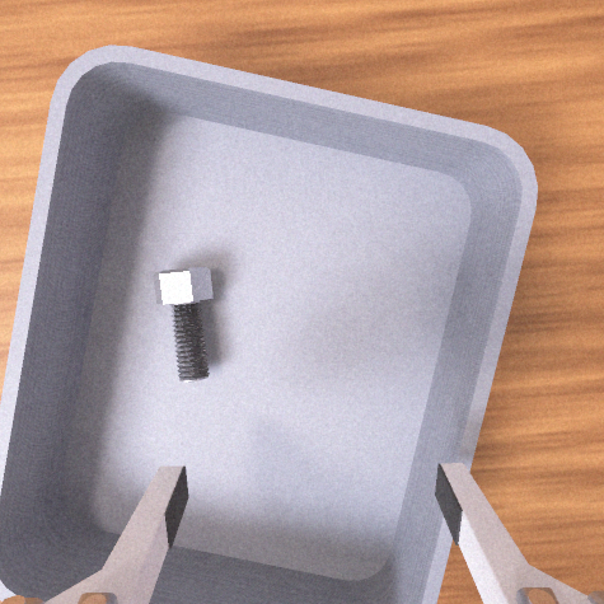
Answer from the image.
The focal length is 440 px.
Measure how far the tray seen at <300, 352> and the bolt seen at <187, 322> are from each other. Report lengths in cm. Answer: Close to 4.6 cm.
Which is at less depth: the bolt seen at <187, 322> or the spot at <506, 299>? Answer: The spot at <506, 299> sits closer.
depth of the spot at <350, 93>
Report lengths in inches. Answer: Approximately 6.9 in.
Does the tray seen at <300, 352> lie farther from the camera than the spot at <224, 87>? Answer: yes
